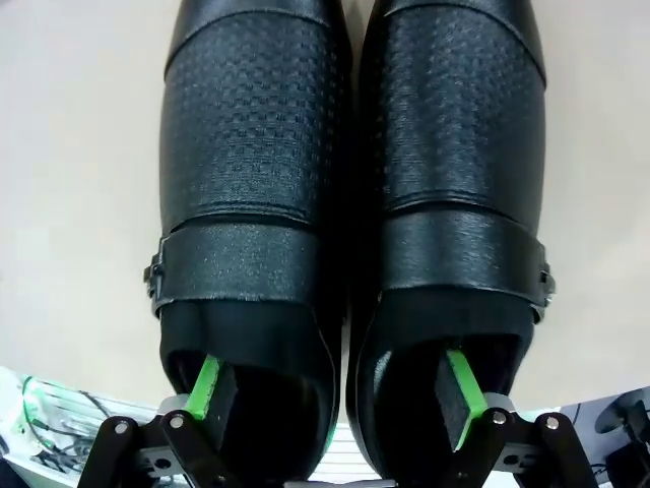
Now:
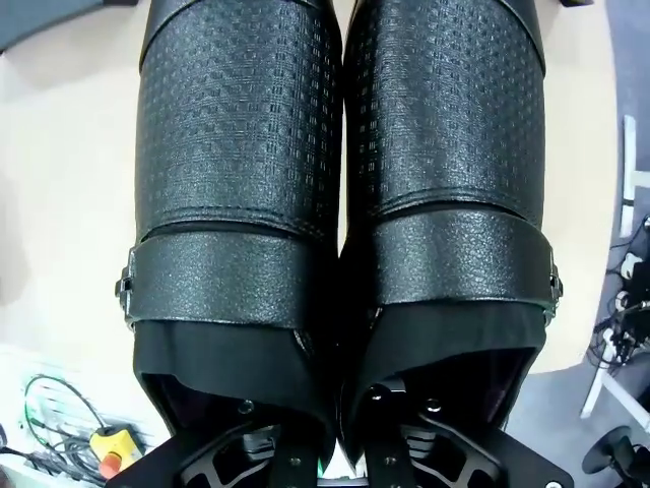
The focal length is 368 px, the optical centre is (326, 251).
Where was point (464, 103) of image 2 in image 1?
moved
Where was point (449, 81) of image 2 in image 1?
moved
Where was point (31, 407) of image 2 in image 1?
[32, 405]
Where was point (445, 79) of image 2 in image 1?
moved
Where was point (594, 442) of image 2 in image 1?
[609, 403]
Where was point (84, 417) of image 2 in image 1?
[94, 415]
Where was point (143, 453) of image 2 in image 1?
hidden
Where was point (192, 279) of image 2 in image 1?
moved
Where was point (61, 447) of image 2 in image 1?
[71, 452]
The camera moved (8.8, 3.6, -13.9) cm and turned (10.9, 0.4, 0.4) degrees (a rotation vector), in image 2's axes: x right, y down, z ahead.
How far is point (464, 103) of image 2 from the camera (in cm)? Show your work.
Match in image 1: it moved, so can't triangulate
Estimated depth ≈ 9.0 cm
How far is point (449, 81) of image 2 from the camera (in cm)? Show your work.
Match in image 1: it moved, so can't triangulate
Estimated depth ≈ 9.0 cm
